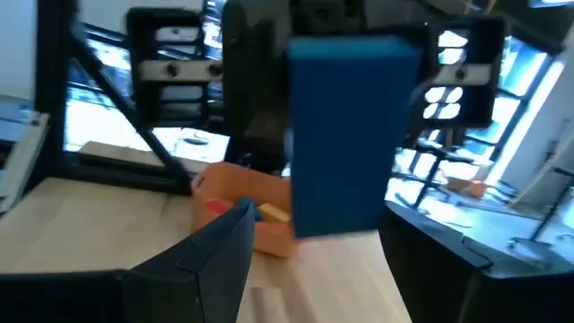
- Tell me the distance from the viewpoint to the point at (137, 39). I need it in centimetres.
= 14
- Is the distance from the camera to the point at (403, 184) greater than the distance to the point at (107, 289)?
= yes
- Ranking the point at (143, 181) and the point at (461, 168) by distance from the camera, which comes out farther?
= point at (461, 168)
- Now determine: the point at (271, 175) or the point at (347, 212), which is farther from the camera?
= point at (271, 175)
